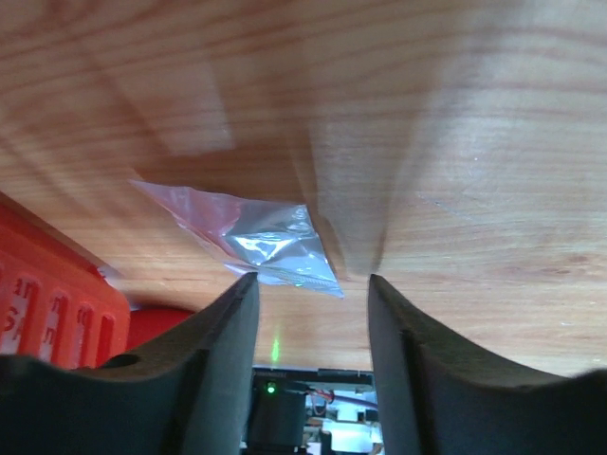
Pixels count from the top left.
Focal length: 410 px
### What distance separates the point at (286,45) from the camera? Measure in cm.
6.4 centimetres

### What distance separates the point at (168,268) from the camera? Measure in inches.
6.6 inches

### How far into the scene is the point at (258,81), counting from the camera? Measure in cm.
7.1 centimetres

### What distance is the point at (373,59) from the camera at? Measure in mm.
64 millimetres

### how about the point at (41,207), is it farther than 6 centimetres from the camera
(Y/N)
Y

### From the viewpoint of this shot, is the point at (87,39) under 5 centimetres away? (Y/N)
N

